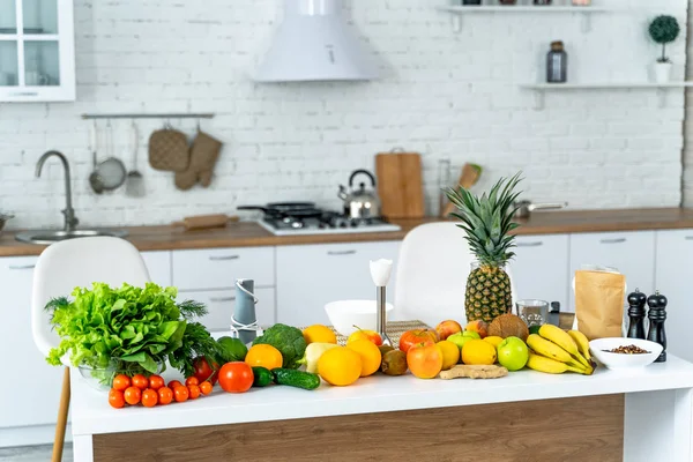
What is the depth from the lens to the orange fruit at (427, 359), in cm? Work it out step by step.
Edges: (406, 361), (443, 361)
True size across the line of sight: about 9.2 cm
Size in the image = 443 - 406 = 37 px
Focal length: about 1030 px
Depth = focal length * true size / size in the image = 1030 * 9.2 / 37 = 256.1 cm
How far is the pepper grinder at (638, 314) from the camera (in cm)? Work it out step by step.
Edges: (636, 289), (636, 338)
True size across the line of sight: about 13.6 cm
Size in the image = 338 - 289 = 49 px
Depth = focal length * true size / size in the image = 1030 * 13.6 / 49 = 285.9 cm
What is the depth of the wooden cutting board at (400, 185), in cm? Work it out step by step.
Edges: (399, 151), (399, 219)
True size across the line of sight: about 36.7 cm
Size in the image = 219 - 151 = 68 px
Depth = focal length * true size / size in the image = 1030 * 36.7 / 68 = 555.9 cm
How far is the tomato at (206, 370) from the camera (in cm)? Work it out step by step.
Edges: (201, 356), (201, 382)
True size across the line of sight: about 6.3 cm
Size in the image = 382 - 356 = 26 px
Depth = focal length * true size / size in the image = 1030 * 6.3 / 26 = 249.6 cm
